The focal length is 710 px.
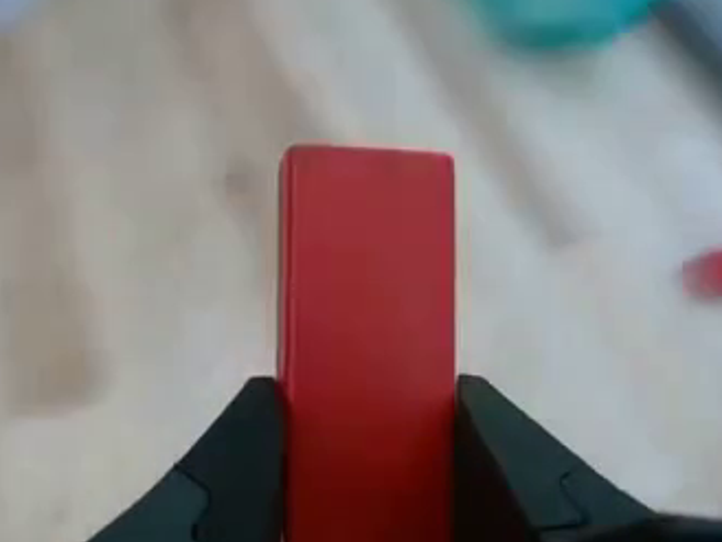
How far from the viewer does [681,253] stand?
457mm

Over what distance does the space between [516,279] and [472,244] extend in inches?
1.23

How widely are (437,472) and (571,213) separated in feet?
1.283

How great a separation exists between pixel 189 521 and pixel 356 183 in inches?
2.18

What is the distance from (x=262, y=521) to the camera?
0.064 meters

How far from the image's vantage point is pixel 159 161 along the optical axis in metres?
0.397

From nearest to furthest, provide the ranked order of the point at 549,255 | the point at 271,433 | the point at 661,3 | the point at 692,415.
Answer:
1. the point at 271,433
2. the point at 692,415
3. the point at 549,255
4. the point at 661,3

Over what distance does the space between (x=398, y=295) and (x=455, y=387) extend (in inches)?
0.60

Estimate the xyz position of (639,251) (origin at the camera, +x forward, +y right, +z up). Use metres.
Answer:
(0.450, 0.164, 0.011)

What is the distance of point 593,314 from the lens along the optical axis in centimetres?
41.3

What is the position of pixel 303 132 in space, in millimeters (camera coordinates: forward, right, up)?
(437, -36, 84)

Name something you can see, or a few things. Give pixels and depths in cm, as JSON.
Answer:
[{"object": "red block", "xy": [369, 242], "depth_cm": 10.2}]

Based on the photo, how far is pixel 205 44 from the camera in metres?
0.461

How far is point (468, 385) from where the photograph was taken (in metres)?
0.102

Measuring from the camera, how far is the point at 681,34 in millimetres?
598

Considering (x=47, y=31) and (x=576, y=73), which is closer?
(x=47, y=31)

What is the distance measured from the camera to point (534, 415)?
1.201ft

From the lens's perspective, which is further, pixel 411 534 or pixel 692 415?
pixel 692 415
